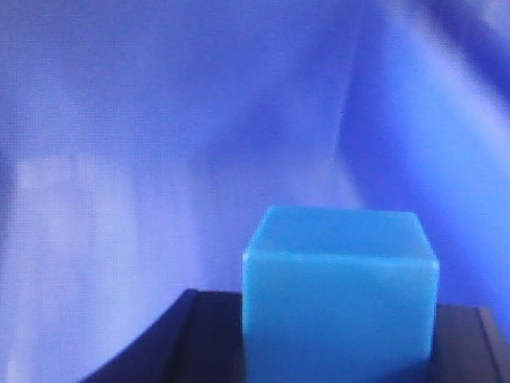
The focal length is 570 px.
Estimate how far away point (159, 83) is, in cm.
45.3
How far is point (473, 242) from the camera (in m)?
0.32
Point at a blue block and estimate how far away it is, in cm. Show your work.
Pixel: (340, 280)
Opposite edges: (243, 313), (432, 322)
Apparent span = √((432 - 243)² + (322 - 313)²) = 189 px
True span ≈ 3.3 cm
Depth = focal length × true span / apparent span = 570 × 3.3 / 189 = 10.0 cm
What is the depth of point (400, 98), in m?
0.39
